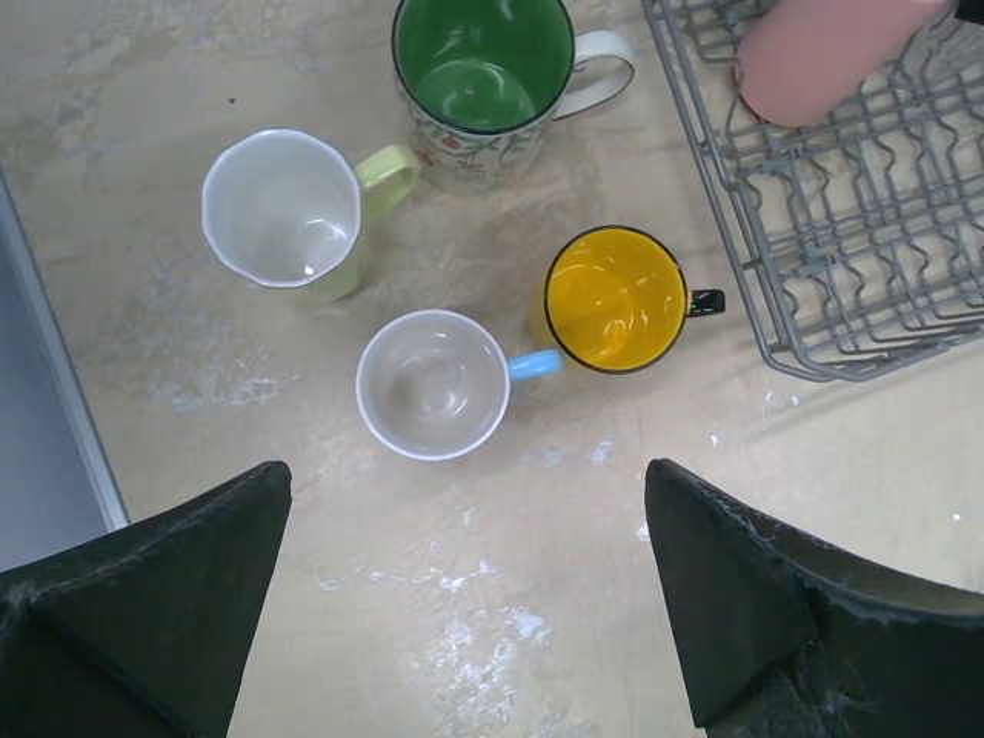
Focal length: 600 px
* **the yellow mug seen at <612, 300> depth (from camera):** 43.8 centimeters
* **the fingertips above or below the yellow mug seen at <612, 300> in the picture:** Below
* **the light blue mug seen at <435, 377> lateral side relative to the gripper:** Left
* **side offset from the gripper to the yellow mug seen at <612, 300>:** 9.3 centimeters right
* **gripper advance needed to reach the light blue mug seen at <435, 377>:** 19.9 centimeters
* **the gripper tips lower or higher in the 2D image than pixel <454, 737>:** Higher
